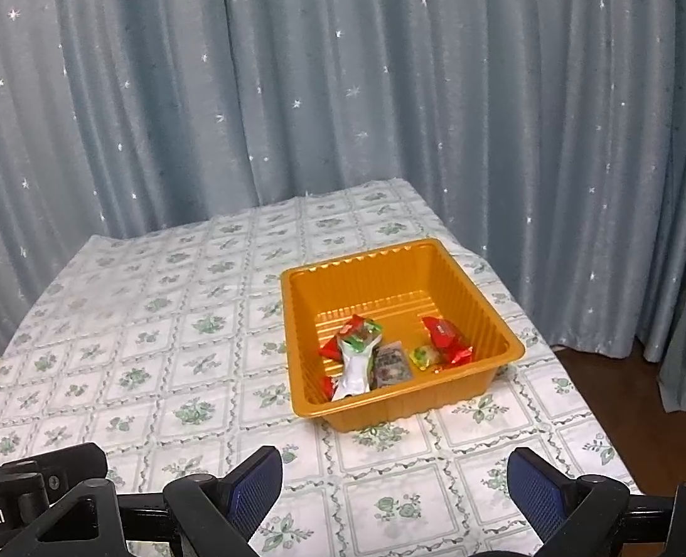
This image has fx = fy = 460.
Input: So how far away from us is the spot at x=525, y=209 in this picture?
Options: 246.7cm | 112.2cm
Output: 112.2cm
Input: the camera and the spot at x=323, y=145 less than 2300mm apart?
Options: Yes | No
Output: Yes
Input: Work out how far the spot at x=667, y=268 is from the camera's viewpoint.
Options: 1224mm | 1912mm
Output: 1224mm
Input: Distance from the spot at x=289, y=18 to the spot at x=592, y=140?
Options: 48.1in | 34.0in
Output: 34.0in
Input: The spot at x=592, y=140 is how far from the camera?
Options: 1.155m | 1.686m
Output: 1.155m
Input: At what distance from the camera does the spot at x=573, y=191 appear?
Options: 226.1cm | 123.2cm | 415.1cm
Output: 123.2cm
